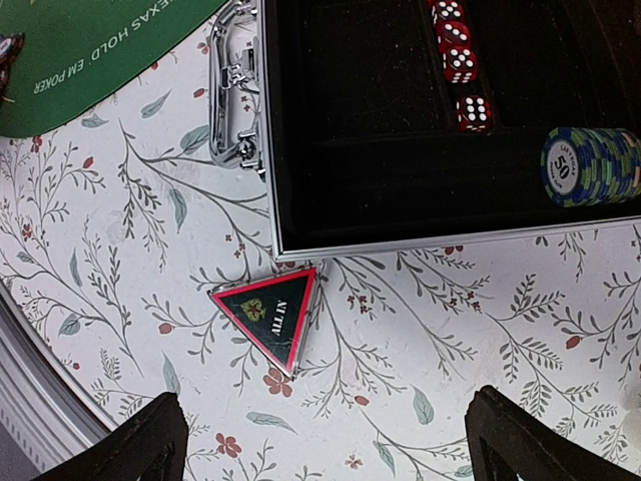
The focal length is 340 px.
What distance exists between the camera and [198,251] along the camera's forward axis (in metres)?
0.19

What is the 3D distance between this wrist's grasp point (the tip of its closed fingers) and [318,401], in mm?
95

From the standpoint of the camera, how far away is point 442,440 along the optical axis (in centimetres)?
16.9

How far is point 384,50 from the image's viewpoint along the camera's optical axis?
0.553 feet

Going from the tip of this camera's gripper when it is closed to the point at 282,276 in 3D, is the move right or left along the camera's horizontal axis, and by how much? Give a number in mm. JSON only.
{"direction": "left", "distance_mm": 21}

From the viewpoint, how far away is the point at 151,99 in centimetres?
19.6

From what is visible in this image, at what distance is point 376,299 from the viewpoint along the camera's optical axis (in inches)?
6.92

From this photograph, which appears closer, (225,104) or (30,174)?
(225,104)

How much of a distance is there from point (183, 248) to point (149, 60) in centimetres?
13.5

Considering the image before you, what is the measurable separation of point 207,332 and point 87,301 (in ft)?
0.34

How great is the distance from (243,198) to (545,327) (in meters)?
0.19

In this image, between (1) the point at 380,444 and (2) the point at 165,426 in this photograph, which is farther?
(1) the point at 380,444

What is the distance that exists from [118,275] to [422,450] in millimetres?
221

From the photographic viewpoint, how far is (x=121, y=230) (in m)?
0.20

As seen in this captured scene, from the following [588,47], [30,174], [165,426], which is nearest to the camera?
[165,426]

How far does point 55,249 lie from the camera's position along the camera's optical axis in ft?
0.69

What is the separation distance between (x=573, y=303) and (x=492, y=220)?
0.09 metres

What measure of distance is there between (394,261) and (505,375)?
0.09 metres

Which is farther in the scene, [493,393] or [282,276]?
[282,276]

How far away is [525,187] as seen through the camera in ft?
0.52

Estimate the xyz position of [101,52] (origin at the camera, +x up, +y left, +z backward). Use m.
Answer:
(0.147, 0.174, -0.203)

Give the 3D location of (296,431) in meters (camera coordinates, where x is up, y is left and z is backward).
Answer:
(-0.114, 0.015, -0.181)

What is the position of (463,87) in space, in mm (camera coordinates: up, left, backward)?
(79, -74, -157)

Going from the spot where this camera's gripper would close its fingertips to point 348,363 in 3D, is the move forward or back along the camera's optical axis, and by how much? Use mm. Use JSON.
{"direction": "forward", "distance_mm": 84}

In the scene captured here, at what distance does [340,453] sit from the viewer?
0.583 feet

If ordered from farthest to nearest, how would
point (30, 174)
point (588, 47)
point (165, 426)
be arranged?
point (30, 174) → point (588, 47) → point (165, 426)

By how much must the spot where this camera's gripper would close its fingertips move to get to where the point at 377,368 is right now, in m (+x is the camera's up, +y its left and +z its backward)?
(-0.018, -0.028, -0.082)
